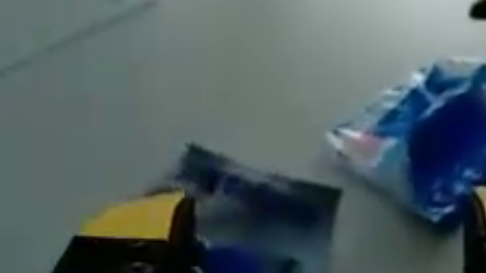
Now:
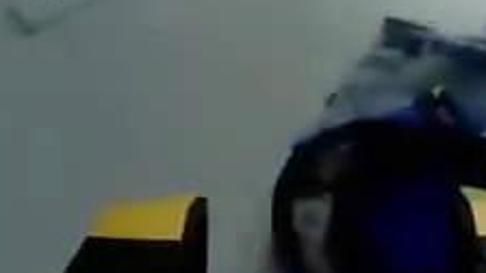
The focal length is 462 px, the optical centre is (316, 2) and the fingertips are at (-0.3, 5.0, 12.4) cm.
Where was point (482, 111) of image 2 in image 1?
[265, 264]
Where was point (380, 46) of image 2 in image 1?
[175, 177]
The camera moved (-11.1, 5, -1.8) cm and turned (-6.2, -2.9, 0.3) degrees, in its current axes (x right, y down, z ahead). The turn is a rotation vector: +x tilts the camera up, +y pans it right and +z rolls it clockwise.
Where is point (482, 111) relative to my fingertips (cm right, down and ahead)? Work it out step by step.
Same point in image 1: (265, 264)
Lens distortion: too large to triangulate
Estimated depth ≈ 25.2 cm
Right of the camera ≈ 9.7 cm
Down from the camera ≈ 6.4 cm
From the fingertips = (right, down, depth) − fingertips = (9.7, 6.4, 25.2) − (-0.3, 5.0, 12.4) = (10.0, 1.4, 12.8) cm
Between the fingers? no
